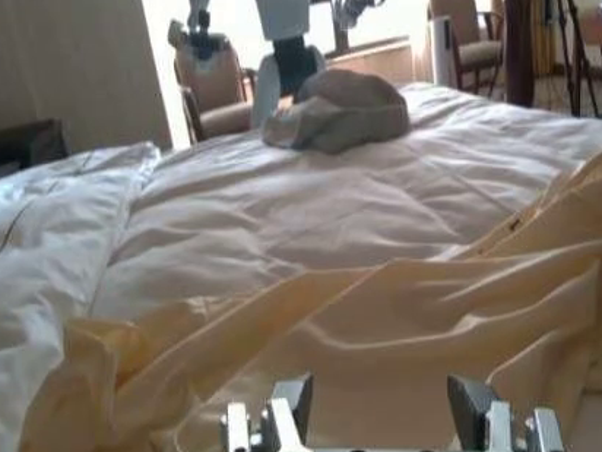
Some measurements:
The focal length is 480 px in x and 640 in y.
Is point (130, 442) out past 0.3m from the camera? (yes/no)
Yes
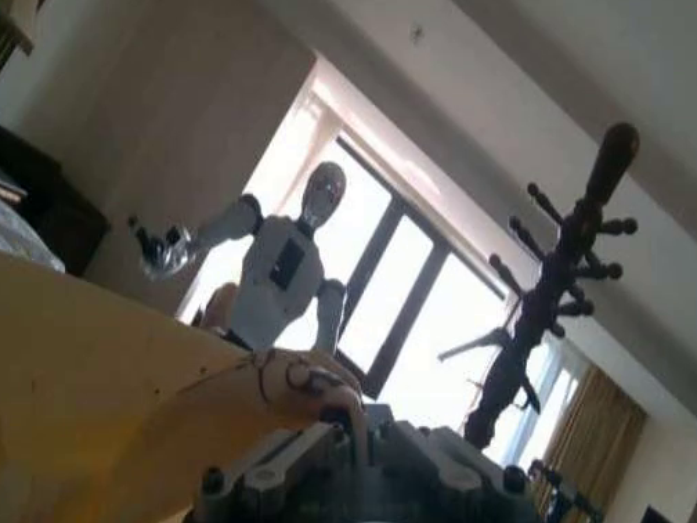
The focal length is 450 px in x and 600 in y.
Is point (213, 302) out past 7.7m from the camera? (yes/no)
No
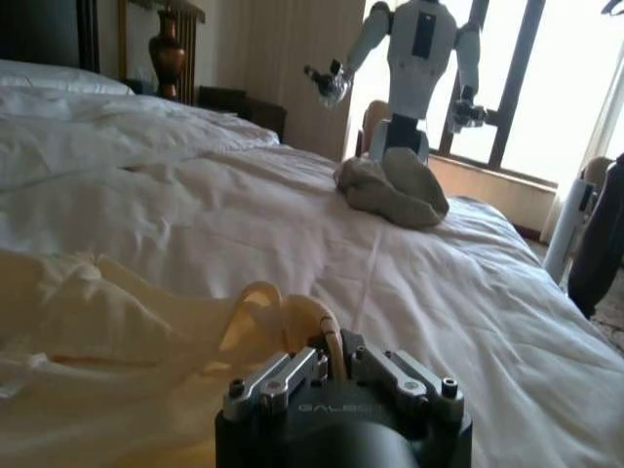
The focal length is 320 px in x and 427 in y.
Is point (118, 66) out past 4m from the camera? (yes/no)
No
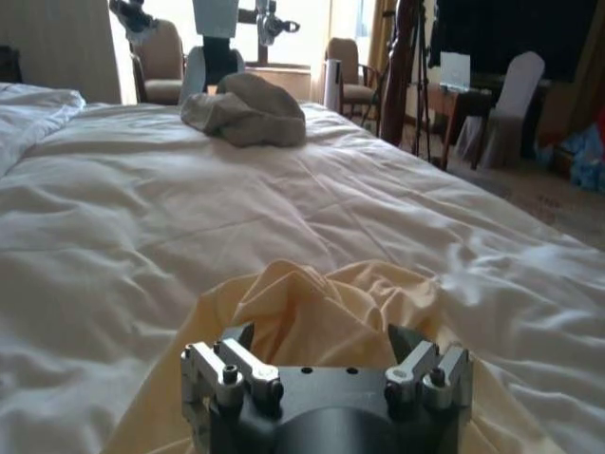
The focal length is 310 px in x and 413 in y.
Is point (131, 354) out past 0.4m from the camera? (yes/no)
No
